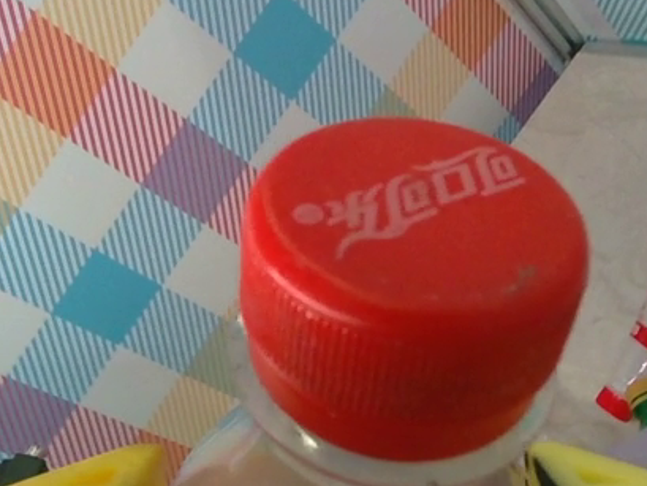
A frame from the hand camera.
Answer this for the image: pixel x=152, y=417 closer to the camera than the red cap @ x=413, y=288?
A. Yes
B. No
B

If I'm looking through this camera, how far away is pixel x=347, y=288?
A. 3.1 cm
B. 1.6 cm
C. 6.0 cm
C

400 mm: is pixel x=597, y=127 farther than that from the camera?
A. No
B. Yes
B

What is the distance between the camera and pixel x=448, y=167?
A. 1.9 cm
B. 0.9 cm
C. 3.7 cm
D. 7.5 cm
D

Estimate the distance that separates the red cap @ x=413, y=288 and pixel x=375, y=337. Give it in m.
0.006 m

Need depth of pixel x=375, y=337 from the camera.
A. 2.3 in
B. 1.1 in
A

